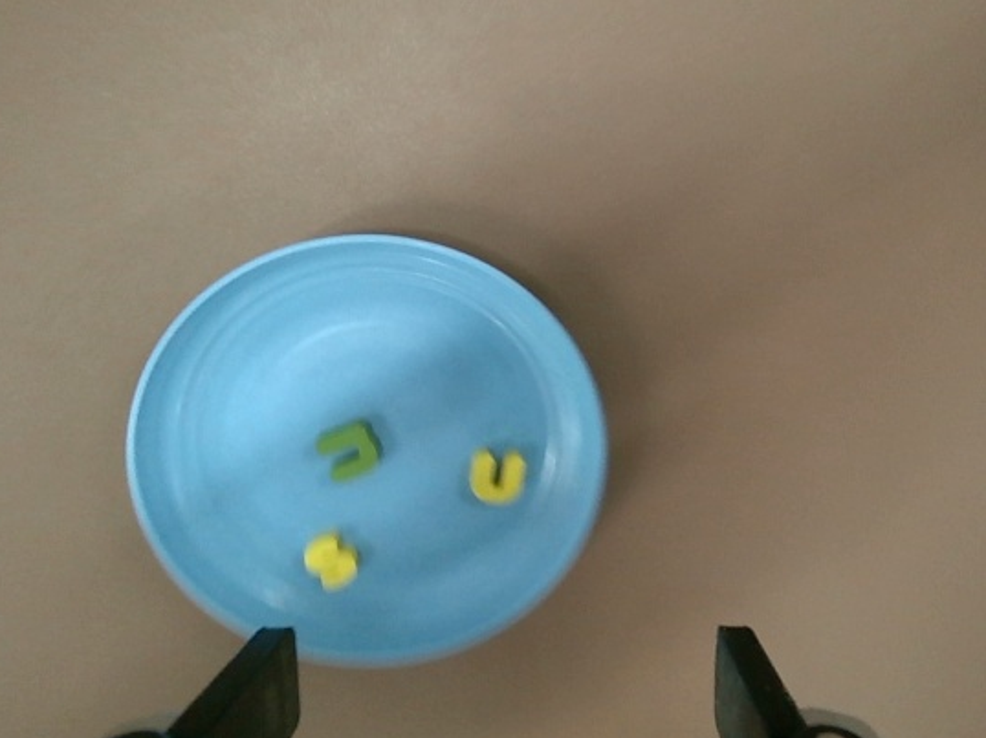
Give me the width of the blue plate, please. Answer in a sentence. The estimated width of the blue plate is 0.198m.
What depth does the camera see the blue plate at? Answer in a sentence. The photo places the blue plate at a depth of 0.308m.
